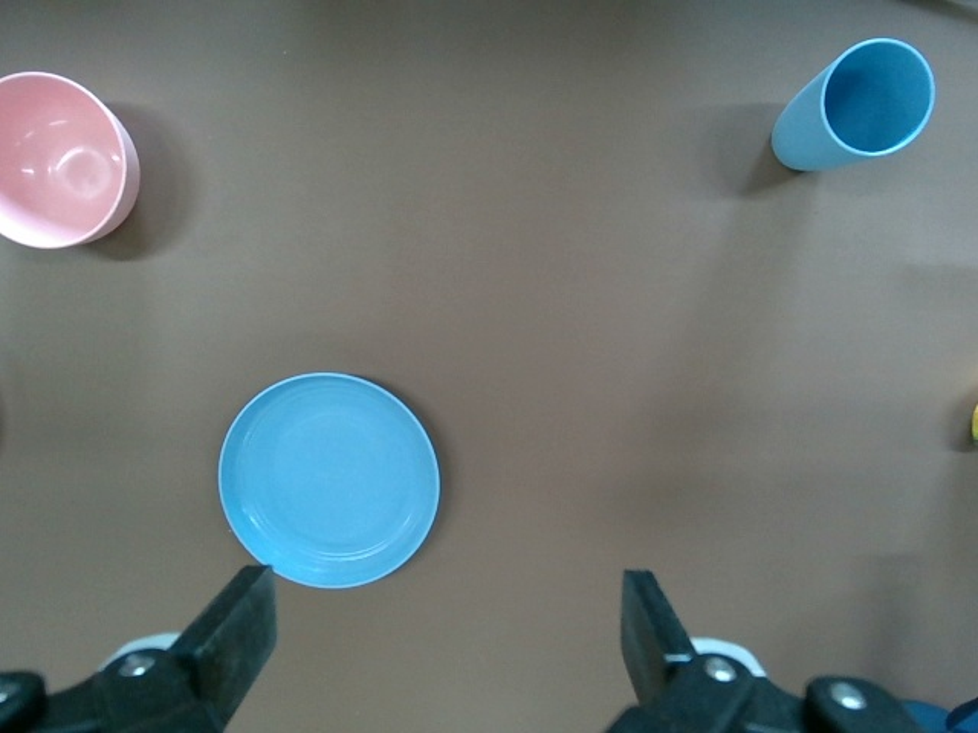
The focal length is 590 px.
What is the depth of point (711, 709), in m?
0.094
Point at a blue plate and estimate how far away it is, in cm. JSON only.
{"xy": [327, 474], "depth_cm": 54.7}
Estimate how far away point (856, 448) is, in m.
0.540
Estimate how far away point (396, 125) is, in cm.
51.3
